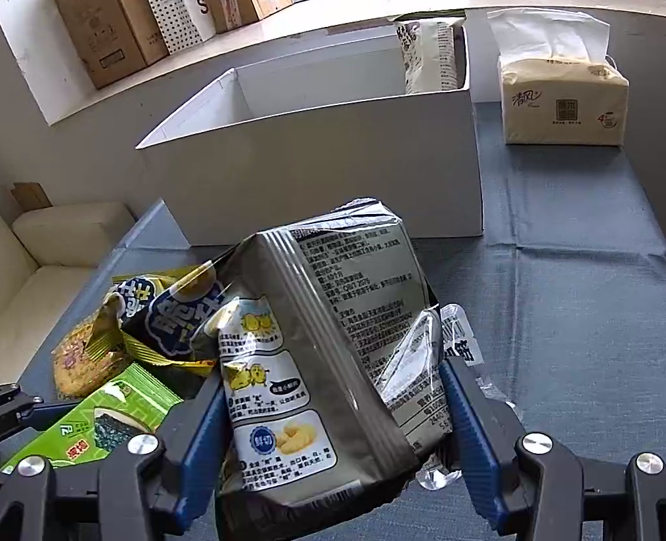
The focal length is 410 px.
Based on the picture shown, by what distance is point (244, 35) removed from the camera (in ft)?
2.124

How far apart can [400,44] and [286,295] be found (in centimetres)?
37.8

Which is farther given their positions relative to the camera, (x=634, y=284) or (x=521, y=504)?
(x=634, y=284)

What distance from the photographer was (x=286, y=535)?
0.279 feet

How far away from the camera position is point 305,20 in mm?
580

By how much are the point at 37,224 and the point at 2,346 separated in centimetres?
38.7

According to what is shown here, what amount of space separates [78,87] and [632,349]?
1203mm

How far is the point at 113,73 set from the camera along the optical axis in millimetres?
836

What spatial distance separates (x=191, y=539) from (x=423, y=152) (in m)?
0.286

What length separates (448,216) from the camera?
11.57 inches

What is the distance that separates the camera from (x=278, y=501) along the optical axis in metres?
0.085

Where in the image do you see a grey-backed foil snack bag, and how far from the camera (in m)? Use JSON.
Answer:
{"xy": [325, 366], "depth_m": 0.100}

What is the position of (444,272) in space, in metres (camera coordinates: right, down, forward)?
(0.080, 0.002, 0.284)

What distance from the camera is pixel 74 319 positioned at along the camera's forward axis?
0.372 metres

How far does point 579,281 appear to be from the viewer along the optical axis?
240mm

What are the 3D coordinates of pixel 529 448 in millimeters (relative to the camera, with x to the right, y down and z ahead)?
(41, 38, 73)

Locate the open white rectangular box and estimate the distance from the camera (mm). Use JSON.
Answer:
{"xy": [345, 162], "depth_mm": 283}

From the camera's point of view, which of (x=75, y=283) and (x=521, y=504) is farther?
(x=75, y=283)
